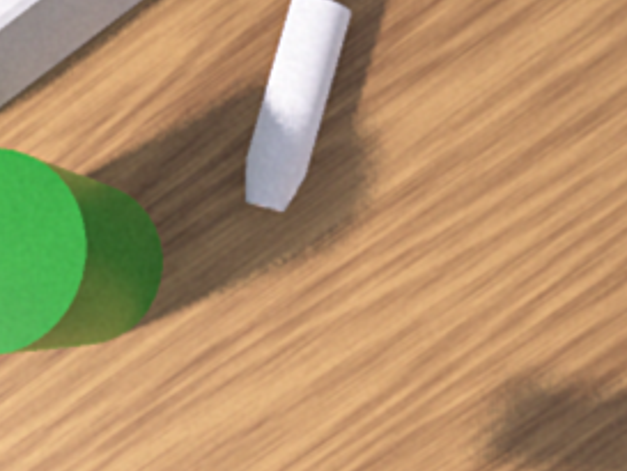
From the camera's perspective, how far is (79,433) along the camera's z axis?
0.18 meters

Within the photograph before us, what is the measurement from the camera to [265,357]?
18.1cm

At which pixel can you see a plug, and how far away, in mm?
(299, 79), 173 mm

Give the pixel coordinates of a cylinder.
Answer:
(24, 256)

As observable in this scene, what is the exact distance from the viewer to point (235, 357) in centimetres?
18.1

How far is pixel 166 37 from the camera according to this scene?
18.7 centimetres

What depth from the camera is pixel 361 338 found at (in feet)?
0.59

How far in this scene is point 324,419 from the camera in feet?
0.59

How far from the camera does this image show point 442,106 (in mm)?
180

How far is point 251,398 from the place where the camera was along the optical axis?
180 millimetres
